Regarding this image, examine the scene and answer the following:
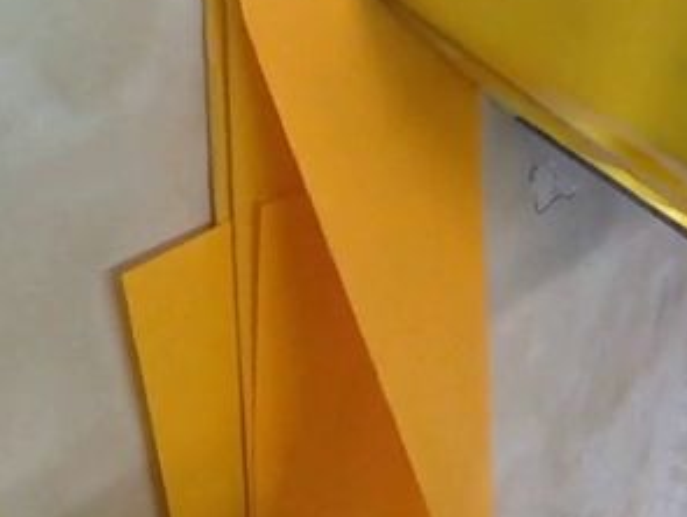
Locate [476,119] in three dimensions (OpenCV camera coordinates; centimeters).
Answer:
(1.5, -1.6, 10.4)

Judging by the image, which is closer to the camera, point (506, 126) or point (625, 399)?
point (506, 126)

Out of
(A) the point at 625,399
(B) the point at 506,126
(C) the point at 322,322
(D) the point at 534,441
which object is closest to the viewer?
(C) the point at 322,322

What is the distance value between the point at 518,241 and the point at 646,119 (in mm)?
56

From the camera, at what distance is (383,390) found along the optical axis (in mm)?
93

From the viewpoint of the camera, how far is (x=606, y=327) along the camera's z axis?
16.5 cm

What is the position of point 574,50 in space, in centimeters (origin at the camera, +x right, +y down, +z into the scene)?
(1.9, -1.7, 7.4)

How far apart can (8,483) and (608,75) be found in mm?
55

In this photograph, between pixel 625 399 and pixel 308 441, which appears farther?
pixel 625 399

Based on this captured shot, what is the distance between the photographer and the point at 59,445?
68 mm

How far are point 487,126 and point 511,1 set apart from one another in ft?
0.124

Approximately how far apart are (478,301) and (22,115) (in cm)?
6.0

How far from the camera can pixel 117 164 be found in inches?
2.70

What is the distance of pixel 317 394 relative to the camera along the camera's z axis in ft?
0.290

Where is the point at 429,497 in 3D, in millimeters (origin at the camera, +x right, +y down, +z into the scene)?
(9, 26, 98)

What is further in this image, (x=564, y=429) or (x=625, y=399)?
(x=625, y=399)

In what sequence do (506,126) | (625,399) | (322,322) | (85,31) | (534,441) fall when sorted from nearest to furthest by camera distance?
(85,31)
(322,322)
(506,126)
(534,441)
(625,399)

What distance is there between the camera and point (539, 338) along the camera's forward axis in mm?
139

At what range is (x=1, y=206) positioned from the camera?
0.202 ft

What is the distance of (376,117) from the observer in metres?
0.088

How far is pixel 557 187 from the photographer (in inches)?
5.33

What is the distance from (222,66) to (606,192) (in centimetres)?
9.5
